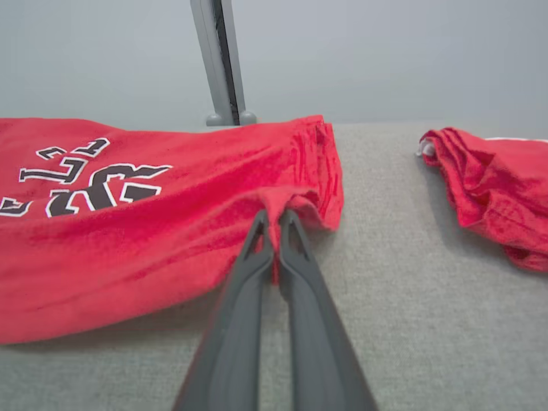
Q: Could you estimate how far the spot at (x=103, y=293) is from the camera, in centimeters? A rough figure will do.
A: 16 centimeters
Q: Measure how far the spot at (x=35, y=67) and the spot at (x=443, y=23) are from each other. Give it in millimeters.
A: 825 millimeters
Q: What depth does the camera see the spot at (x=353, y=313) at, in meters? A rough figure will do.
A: 0.16 meters
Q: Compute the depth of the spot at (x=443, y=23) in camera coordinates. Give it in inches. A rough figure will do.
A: 19 inches
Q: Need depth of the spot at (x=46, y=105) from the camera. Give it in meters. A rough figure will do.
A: 0.64 meters
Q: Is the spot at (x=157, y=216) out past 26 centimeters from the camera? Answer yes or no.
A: no
